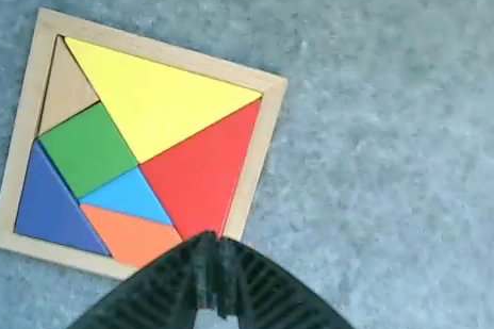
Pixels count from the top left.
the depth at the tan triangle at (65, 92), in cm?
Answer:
Its depth is about 22.9 cm.
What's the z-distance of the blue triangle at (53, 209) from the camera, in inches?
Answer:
9.3 in or so.
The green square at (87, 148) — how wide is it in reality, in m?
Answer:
I'd put it at 0.035 m.
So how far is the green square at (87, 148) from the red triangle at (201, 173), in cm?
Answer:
About 5.6 cm.
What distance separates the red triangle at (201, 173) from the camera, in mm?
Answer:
The depth is 235 mm.
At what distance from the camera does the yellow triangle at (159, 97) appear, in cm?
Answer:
Roughly 22.8 cm.
